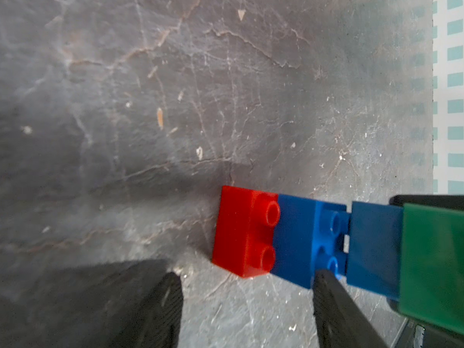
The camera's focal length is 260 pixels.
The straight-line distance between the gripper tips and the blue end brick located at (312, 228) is three centimetres.
